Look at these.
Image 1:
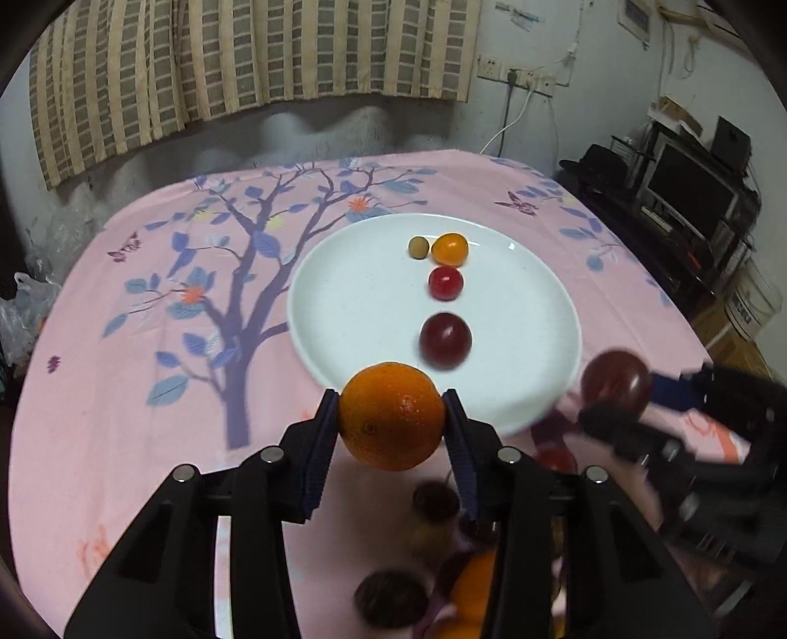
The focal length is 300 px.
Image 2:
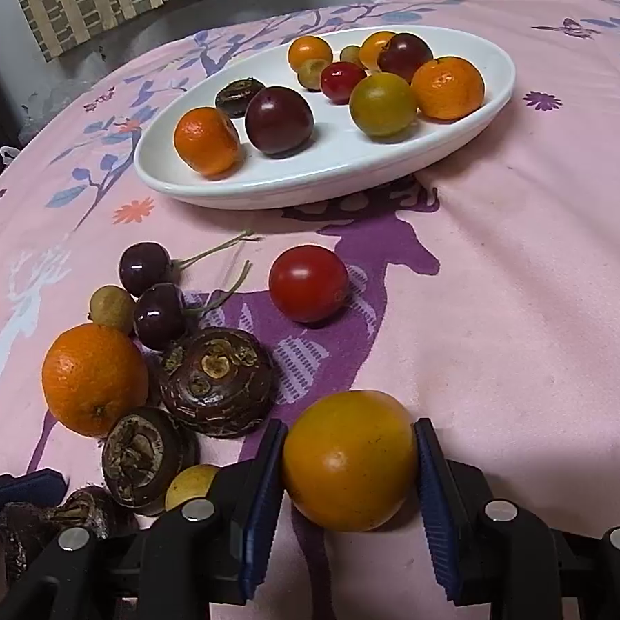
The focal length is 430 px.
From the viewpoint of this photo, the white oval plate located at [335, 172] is 0.17 m away.
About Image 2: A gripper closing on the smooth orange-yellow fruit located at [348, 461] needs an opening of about 0.03 m.
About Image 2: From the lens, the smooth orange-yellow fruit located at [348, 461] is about 0.10 m away.
